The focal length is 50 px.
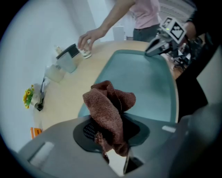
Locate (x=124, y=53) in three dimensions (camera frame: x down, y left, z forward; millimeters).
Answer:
(-171, -64, 230)

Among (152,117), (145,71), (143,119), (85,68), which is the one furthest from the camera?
(85,68)

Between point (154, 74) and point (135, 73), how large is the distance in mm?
68

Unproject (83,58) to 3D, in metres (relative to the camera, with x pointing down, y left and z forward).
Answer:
(-0.201, 0.184, 0.303)

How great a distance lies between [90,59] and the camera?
0.868ft

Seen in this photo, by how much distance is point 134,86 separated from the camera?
0.14m

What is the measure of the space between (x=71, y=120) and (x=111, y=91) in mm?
84

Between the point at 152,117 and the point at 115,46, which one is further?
the point at 115,46

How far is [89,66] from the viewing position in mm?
231

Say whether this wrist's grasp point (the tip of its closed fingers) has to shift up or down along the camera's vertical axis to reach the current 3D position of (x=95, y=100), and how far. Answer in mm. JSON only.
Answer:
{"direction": "up", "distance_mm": 32}

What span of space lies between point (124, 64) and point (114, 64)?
0.04m

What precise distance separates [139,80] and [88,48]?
1.051ft

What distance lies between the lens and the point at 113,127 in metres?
0.07

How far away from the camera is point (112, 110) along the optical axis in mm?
81

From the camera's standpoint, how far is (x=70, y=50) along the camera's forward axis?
331 millimetres

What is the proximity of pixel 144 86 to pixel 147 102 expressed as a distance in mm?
47

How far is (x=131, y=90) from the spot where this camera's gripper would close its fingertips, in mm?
73

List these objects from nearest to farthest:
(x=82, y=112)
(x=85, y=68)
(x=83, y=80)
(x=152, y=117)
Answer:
(x=152, y=117), (x=82, y=112), (x=83, y=80), (x=85, y=68)

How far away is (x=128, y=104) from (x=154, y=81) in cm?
11.7

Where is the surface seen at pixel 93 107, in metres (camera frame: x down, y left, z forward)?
(0.033, 0.030, 0.085)

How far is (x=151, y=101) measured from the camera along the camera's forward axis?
112 millimetres

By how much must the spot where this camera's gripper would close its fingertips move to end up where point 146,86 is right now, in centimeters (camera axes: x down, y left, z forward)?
(-5.7, -9.5, 2.3)

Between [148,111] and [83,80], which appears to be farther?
[83,80]

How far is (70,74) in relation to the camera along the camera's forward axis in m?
0.24

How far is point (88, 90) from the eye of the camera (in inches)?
6.53

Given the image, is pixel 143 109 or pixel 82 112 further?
pixel 82 112

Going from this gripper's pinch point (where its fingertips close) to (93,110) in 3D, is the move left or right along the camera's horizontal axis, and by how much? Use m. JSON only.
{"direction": "left", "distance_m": 0.039}
